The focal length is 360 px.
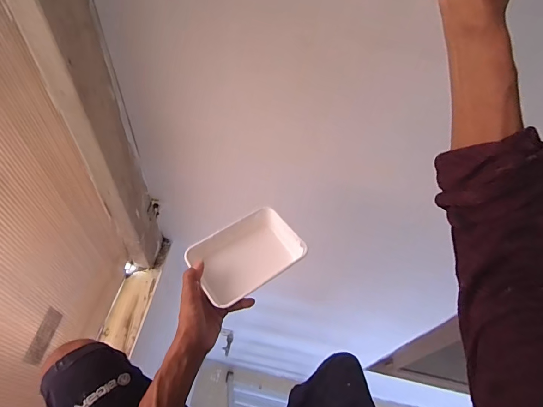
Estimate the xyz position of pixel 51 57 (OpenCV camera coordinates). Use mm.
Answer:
(-292, -194, 450)

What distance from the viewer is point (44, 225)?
1.806 ft

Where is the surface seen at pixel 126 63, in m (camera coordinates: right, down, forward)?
(-0.243, -0.234, 0.576)

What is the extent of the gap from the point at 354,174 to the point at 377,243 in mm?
368

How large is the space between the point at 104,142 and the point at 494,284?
1.896ft

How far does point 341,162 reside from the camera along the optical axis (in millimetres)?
1838

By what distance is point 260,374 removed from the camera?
2.142m

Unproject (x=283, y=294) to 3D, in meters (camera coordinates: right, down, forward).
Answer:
(0.062, 0.522, 2.059)

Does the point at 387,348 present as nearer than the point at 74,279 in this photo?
No

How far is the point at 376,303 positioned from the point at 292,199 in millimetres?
682

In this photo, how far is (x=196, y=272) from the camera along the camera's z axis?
19.83 inches

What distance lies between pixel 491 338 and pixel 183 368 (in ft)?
1.192

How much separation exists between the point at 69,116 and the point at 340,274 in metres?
1.621

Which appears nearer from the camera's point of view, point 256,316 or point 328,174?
point 328,174

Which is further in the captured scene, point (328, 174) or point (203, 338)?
point (328, 174)

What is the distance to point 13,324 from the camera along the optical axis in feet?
1.737

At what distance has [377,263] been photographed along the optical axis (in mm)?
1841

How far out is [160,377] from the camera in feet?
1.505

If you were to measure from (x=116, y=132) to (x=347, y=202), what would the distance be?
142.5 centimetres

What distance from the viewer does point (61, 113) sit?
0.534m

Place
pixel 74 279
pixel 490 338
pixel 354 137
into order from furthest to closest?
pixel 354 137
pixel 74 279
pixel 490 338

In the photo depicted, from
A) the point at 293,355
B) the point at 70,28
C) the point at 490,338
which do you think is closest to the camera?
the point at 490,338

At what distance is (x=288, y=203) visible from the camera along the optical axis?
1.988 metres
